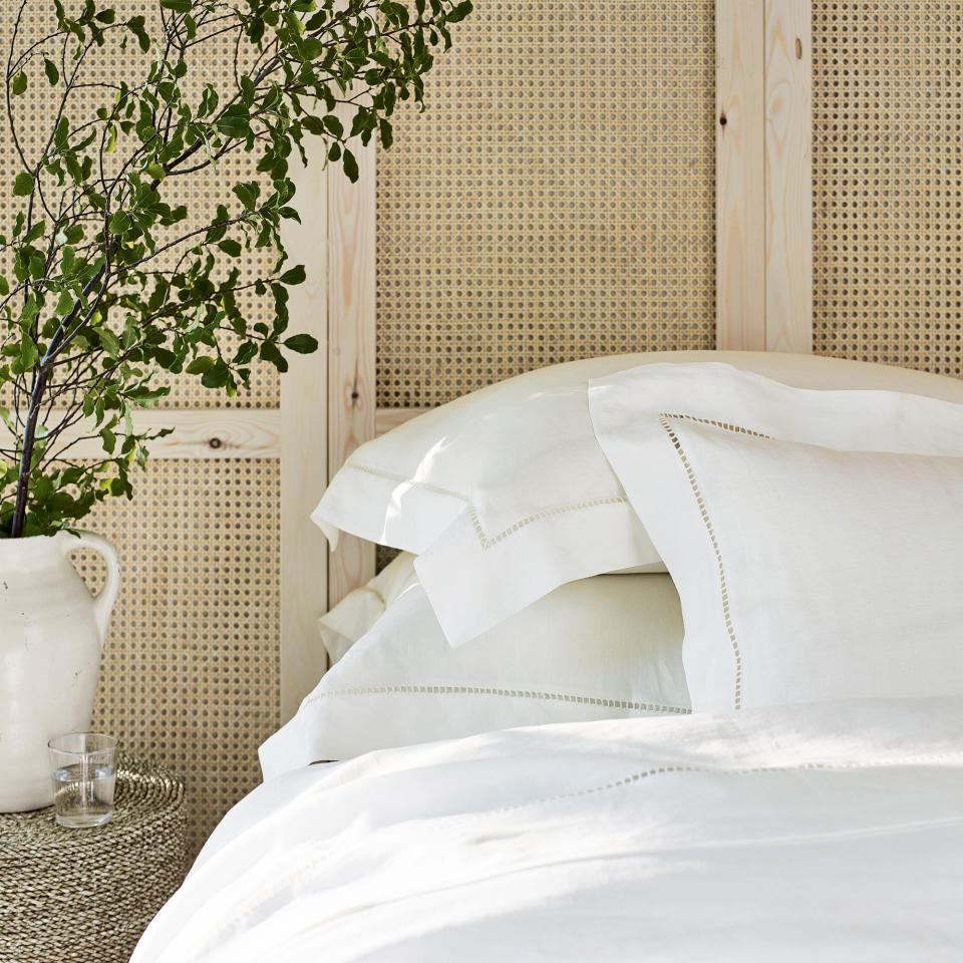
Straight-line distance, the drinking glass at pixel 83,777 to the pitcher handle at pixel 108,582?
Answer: 21 cm.
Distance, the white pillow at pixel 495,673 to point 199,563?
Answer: 52 cm.
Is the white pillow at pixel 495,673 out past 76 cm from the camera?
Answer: Yes.
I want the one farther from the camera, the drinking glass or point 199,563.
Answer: Point 199,563.
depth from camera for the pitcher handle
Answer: 148 cm.
